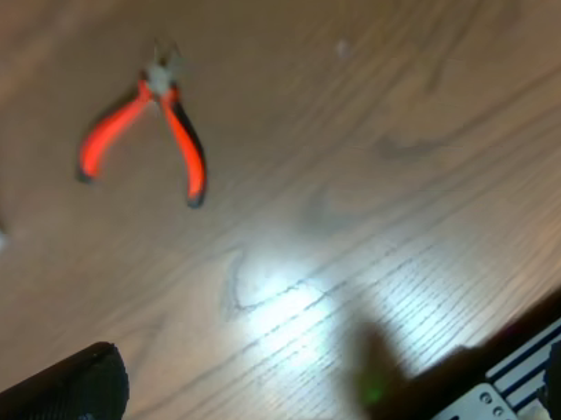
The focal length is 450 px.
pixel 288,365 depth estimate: 37.1cm
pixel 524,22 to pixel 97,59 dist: 29.3cm
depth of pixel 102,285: 35.2cm
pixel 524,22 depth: 29.8cm
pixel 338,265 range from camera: 34.6cm
